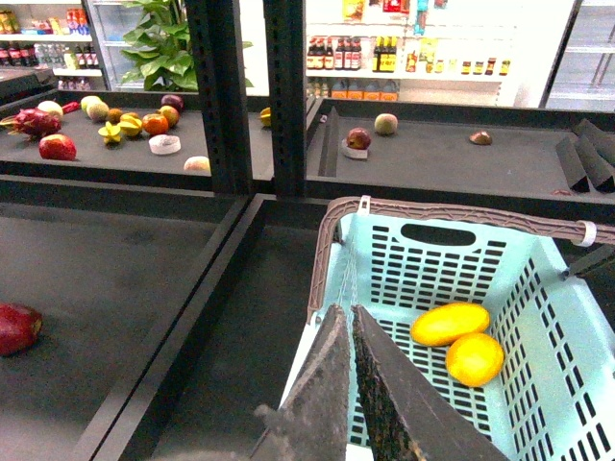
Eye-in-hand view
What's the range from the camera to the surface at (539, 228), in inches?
13 inches.
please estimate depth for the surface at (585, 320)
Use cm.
38 centimetres.
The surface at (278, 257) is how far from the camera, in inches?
31 inches.
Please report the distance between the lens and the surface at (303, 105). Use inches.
31 inches.
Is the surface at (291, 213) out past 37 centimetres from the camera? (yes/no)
Yes.
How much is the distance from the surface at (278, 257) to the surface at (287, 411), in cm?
73 centimetres.
